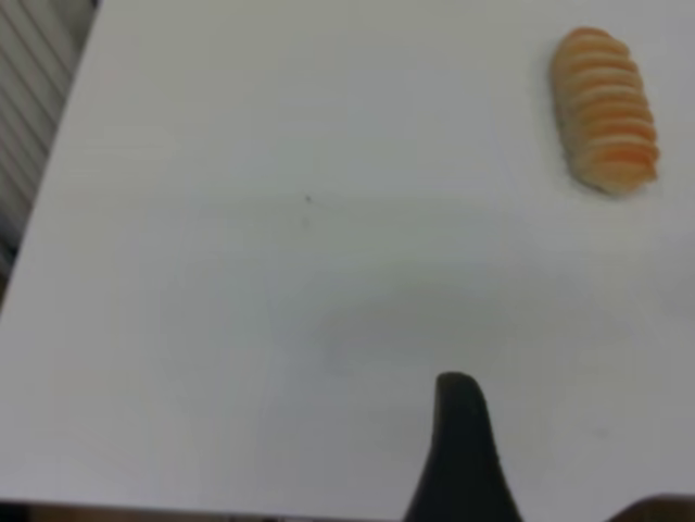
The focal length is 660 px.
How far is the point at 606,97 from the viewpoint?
0.504 meters

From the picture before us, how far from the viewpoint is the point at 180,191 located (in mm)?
527

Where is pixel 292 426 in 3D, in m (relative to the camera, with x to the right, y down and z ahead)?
(-0.040, 0.103, 0.432)

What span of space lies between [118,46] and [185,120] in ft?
0.365

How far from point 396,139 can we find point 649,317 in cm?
23.4

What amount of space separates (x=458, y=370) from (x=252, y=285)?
159 mm

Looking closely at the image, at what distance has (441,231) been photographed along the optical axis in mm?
503

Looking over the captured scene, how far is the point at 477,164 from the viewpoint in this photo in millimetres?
532

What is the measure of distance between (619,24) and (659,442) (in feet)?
1.236

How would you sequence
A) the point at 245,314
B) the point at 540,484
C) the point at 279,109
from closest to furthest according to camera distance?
the point at 540,484, the point at 245,314, the point at 279,109

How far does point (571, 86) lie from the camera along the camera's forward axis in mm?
526

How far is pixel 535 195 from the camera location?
516 mm

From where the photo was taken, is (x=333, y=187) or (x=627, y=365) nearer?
(x=627, y=365)

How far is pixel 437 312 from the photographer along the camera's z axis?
0.469 metres

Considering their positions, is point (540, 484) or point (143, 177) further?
point (143, 177)

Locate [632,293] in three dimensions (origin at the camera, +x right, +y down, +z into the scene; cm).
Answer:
(19.6, 1.7, 47.3)

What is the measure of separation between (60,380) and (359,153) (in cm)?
27.8

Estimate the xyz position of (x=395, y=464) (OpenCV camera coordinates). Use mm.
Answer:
(26, 123, 418)

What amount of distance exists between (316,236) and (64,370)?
0.651ft

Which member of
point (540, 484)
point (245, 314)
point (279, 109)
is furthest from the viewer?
point (279, 109)

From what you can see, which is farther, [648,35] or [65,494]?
[648,35]

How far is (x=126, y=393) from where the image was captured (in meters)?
0.448

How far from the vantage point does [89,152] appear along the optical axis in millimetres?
547
